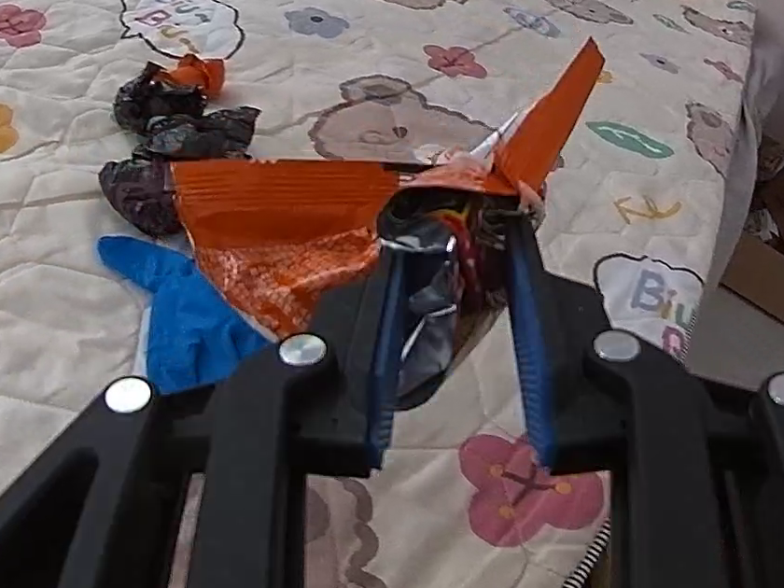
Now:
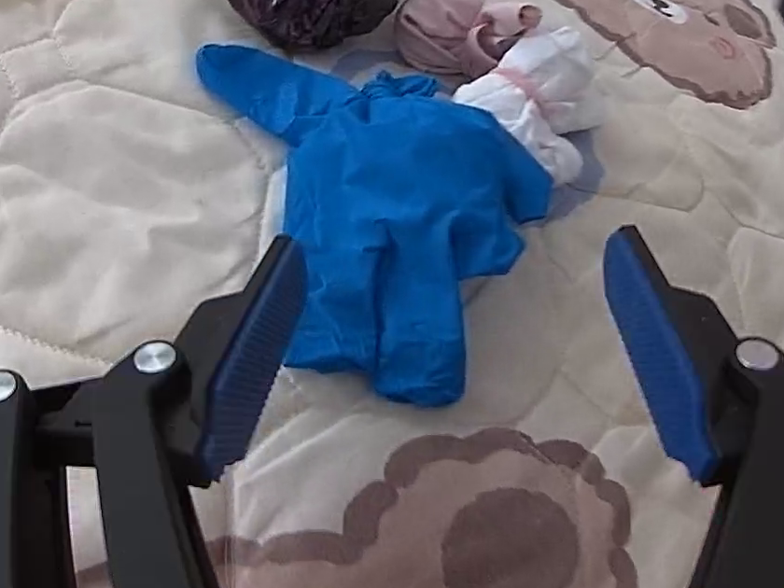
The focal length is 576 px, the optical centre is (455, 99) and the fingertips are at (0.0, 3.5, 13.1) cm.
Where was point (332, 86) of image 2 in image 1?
[175, 257]
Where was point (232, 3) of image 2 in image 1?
[116, 209]
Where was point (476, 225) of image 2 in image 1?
[245, 329]
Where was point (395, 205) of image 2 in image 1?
[203, 321]
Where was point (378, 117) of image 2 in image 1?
[195, 273]
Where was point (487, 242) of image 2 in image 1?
[251, 338]
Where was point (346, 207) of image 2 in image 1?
[179, 324]
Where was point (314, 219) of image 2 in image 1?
[163, 332]
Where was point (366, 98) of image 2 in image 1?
[191, 263]
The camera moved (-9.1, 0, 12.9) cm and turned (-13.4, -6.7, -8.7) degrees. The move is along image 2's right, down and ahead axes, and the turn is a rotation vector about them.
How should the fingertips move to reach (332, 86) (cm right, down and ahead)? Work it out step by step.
In image 1: (175, 257)
Lens distortion: too large to triangulate
Depth by eye ≈ 20.0 cm
Right of the camera = (x − centre x) × depth / focal length = (332 − 455) × 20.0 / 576 = -4.3 cm
Down from the camera = (y − centre y) × depth / focal length = (86 − 99) × 20.0 / 576 = -0.5 cm
From the fingertips = (right, down, depth) − fingertips = (-4.3, -0.5, 20.0) − (0.0, 3.5, 13.1) = (-4.3, -4.0, 6.9) cm
Is that point where the fingertips would close? no
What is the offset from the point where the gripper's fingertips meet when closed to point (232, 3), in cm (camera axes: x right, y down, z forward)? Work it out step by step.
In image 1: (116, 209)
Lens distortion: too large to triangulate
Depth by eye ≈ 21.4 cm
Right of the camera ≈ -8.8 cm
Down from the camera ≈ -3.8 cm
From the fingertips = (right, down, depth) − fingertips = (-8.8, -3.8, 21.4) − (0.0, 3.5, 13.1) = (-8.8, -7.3, 8.3) cm
Is that point where the fingertips would close? no
